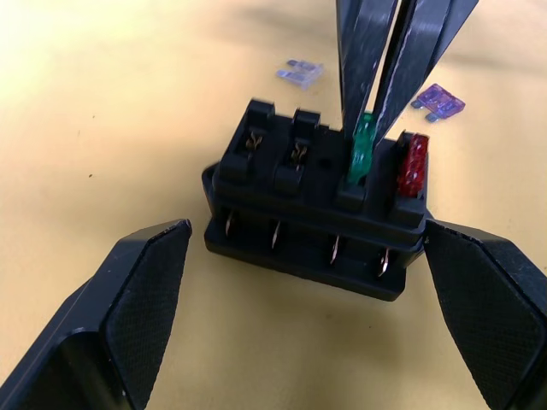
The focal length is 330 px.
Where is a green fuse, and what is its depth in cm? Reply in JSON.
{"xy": [361, 154], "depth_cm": 9.2}
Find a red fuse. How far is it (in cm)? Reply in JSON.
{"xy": [412, 167], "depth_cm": 9.2}
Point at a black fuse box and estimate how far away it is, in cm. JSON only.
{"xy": [311, 218], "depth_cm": 9.8}
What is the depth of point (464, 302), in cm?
7.8
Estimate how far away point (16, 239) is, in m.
0.112
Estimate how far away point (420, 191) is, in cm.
9.1
